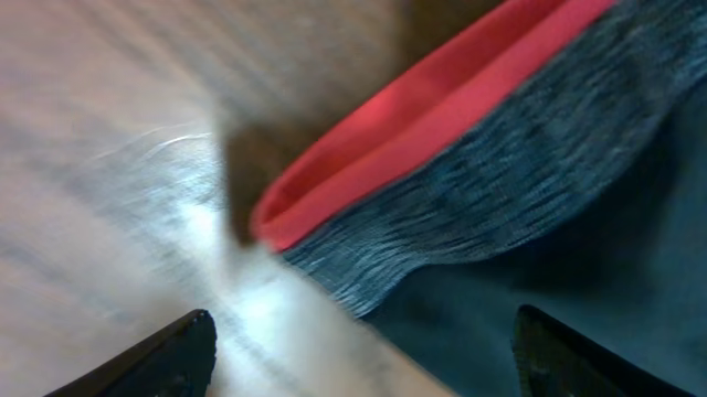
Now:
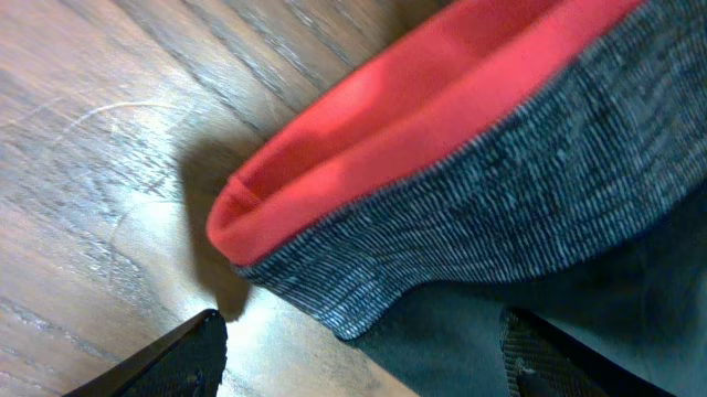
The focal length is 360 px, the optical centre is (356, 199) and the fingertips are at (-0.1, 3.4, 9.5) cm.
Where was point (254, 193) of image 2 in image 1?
[289, 197]
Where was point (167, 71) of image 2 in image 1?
[220, 111]
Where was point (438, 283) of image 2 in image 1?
[429, 266]
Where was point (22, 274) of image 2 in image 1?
[101, 273]
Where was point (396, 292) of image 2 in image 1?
[396, 274]
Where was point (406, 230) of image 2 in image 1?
[400, 221]
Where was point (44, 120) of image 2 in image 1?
[127, 153]
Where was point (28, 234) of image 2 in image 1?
[109, 241]
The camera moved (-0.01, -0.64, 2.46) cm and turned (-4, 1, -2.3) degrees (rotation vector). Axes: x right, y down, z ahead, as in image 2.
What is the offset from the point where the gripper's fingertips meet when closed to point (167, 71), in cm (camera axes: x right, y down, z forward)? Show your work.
In image 1: (220, 111)
Lens distortion: small
Without the rotation = (220, 111) rotated by (4, -1, 2.3) degrees = (214, 77)
Parallax in x = 214 - 167 = 47 px
Pixels from centre = 214 - 356 = -142 px
Depth = (focal length × move right - pixels from centre × move ahead) / parallax = (360 × (-0.01) - (-142) × 2.46) / 47 = (-3.6 - (-349.32)) / 47 = 345.72 / 47 = 7.4 cm
Right of the camera = (x - centre x) × depth / focal length = (167 - 356) × 7.4 / 360 = -3.9 cm
Down from the camera = (y - centre y) × depth / focal length = (71 - 199) × 7.4 / 360 = -2.6 cm
Offset = (right, down, depth) - fingertips = (-3.9, -2.6, 7.4) - (-0.1, 3.4, 9.5) = (-3.8, -6.0, -2.1) cm
Would closing now pinch that exact spot? no
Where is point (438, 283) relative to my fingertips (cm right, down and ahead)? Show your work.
In image 1: (429, 266)
Lens distortion: small
Without the rotation = (429, 266) rotated by (4, -1, 2.3) degrees = (420, 243)
Parallax in y = 243 - 283 = -40 px
Pixels from centre = 243 - 199 = 44 px
Depth = (focal length × move down - pixels from centre × move ahead) / parallax = (360 × (-0.64) - 44 × 2.46) / (-40) = (-230.4 - 108.24) / (-40) = -338.64 / (-40) = 8.5 cm
Right of the camera = (x - centre x) × depth / focal length = (438 - 356) × 8.5 / 360 = 1.9 cm
Down from the camera = (y - centre y) × depth / focal length = (283 - 199) × 8.5 / 360 = 2.0 cm
Offset = (right, down, depth) - fingertips = (1.9, 2.0, 8.5) - (-0.1, 3.4, 9.5) = (2.0, -1.4, -1.0) cm
Would closing now pinch that exact spot? maybe
